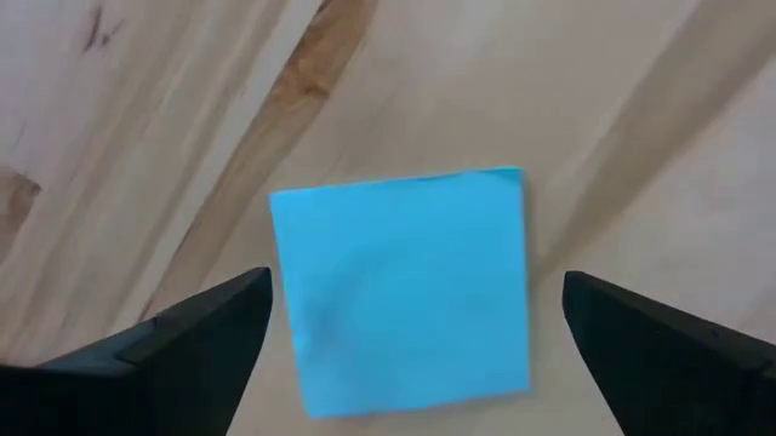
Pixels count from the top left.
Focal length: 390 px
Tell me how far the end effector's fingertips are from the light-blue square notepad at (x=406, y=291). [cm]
The gap is 2.0 centimetres.
